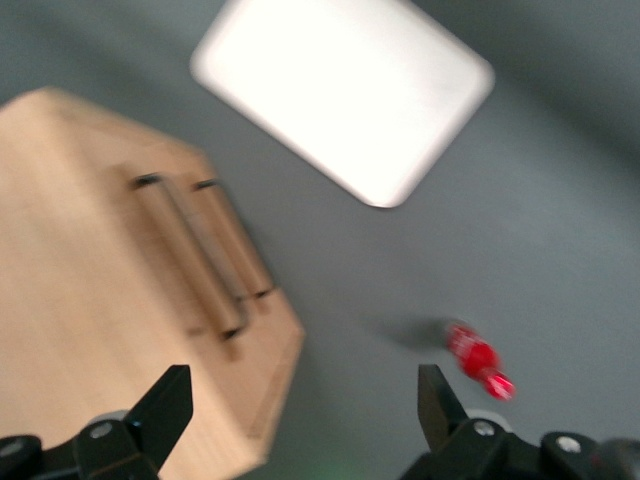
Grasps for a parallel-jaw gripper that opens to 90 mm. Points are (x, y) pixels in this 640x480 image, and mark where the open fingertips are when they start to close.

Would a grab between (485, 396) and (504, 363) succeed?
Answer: Yes

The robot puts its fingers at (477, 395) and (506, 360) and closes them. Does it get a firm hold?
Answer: Yes

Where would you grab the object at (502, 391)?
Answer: [[465, 382], [516, 365]]

